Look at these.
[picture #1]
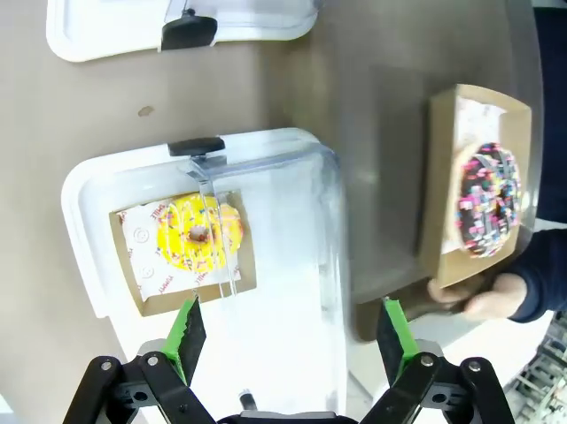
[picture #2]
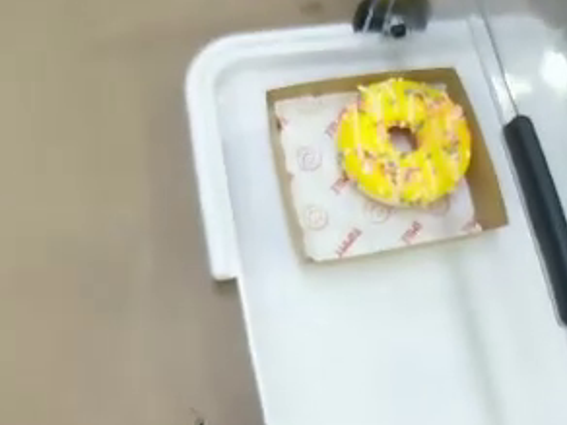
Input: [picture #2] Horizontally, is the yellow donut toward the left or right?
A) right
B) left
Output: A) right
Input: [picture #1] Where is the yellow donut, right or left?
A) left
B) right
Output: A) left
